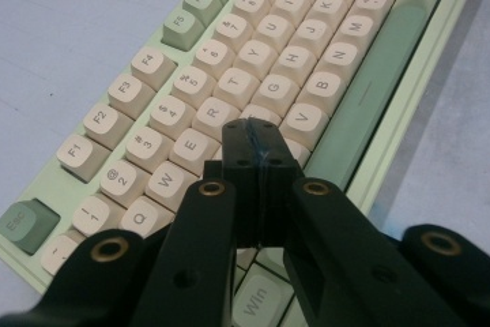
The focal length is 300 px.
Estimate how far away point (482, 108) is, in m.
0.141
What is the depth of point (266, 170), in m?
0.084
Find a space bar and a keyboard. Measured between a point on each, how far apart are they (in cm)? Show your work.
Space bar: at (342, 145), depth ≈ 12.0 cm
Keyboard: at (319, 66), depth ≈ 13.8 cm
Offset in the image plane ≈ 3.8 cm
Depth offset = 13.8 - 12.0 = 1.8 cm
Total distance = √(offset in the image plane² + depth offset²) = √(3.8² + 1.8²) = 4.2 cm
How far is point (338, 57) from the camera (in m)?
0.135
